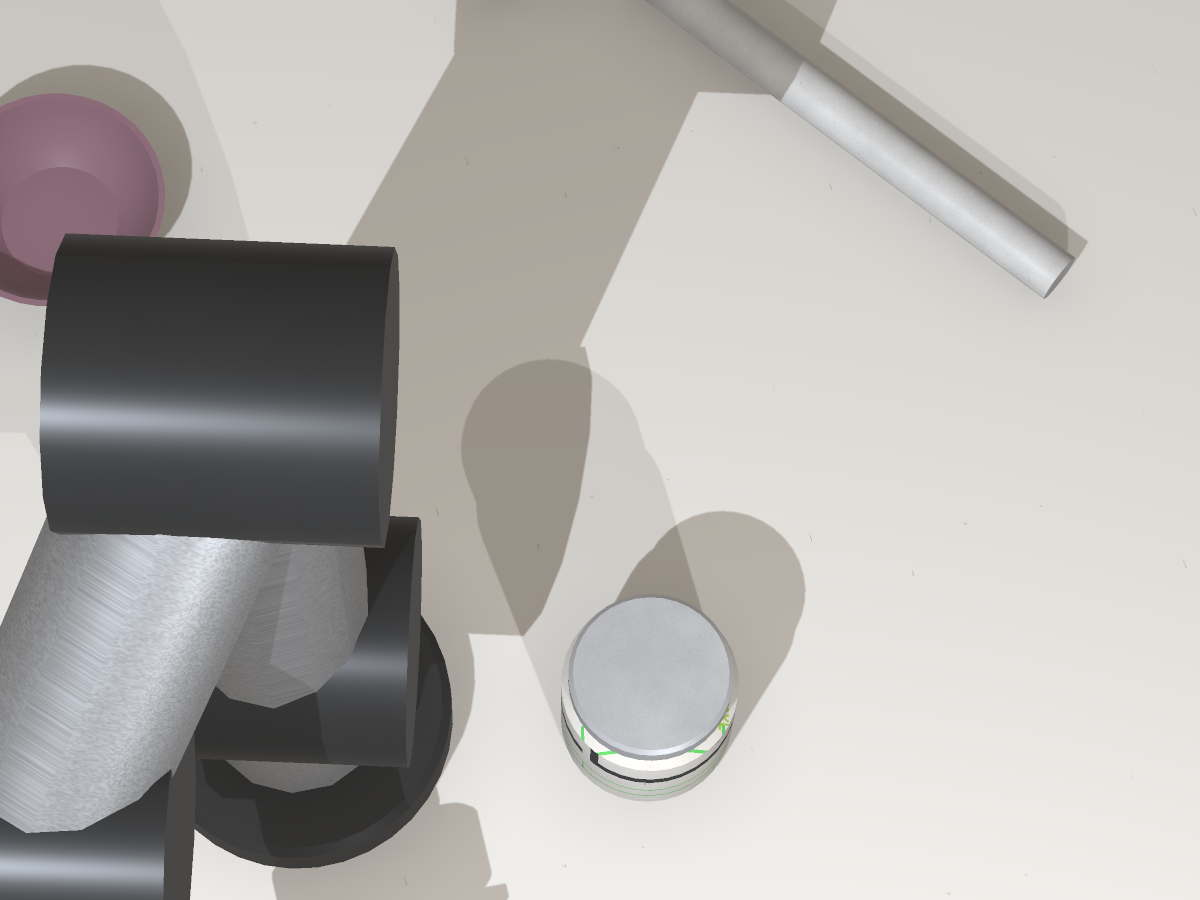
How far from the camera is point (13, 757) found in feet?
4.692

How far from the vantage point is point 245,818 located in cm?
176.3

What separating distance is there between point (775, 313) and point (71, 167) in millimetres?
350

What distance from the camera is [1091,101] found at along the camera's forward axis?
1.905m

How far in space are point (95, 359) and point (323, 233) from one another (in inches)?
21.80

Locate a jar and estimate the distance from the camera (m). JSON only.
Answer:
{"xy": [648, 697], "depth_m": 1.719}

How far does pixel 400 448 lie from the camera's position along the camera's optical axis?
185.0 centimetres

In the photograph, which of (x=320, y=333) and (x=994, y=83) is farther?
(x=994, y=83)

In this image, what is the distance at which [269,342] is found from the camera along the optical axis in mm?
1336

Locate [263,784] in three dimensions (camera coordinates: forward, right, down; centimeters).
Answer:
(176.4, -15.4, 15.3)

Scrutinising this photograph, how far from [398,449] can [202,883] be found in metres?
0.227

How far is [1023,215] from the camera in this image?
1887 millimetres

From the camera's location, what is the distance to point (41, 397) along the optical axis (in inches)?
52.50

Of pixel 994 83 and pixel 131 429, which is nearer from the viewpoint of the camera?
pixel 131 429

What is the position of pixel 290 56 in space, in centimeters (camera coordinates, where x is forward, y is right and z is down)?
(190.7, -15.3, -19.4)

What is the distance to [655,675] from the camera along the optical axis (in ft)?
5.649

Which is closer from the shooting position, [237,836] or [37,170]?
[237,836]

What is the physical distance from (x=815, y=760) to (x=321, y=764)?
24.1 centimetres
